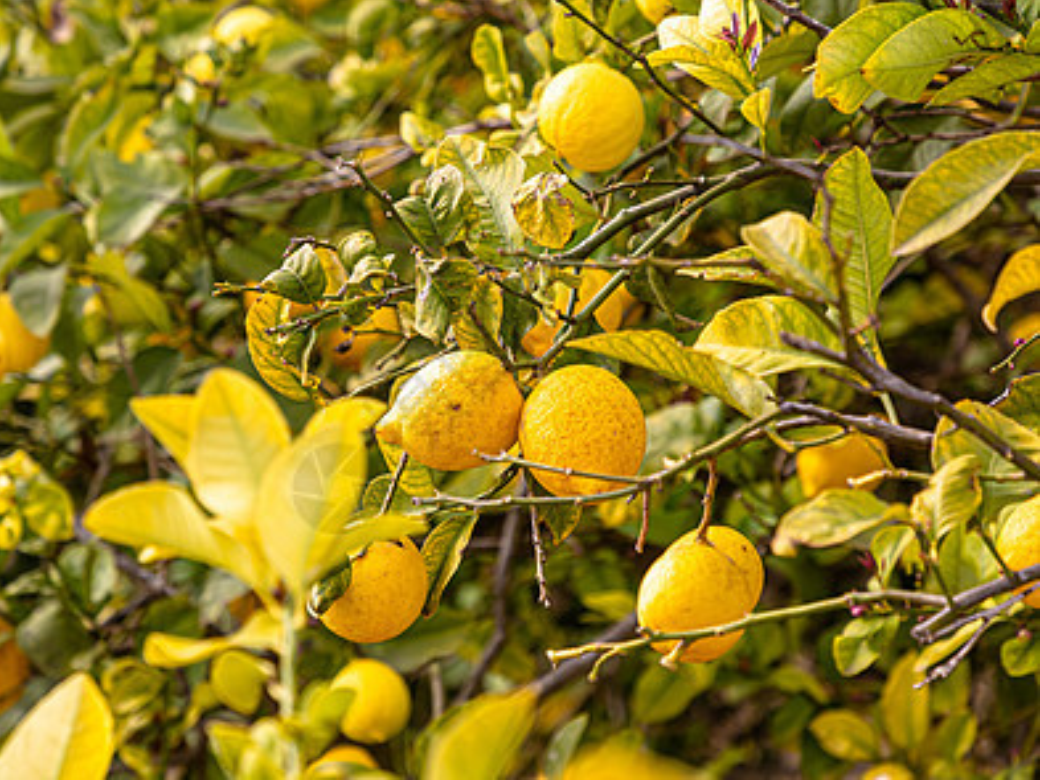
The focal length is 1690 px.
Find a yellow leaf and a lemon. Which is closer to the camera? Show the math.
Yellow leaf: pixel (168, 527), depth ≈ 71.7 cm
Lemon: pixel (453, 411), depth ≈ 87.8 cm
Compare the depths: 71.7 < 87.8
Closer to the camera: yellow leaf
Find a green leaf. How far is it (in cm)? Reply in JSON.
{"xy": [681, 366], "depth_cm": 86.5}
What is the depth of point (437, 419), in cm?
87.5
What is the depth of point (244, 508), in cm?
70.7
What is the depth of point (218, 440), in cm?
70.4
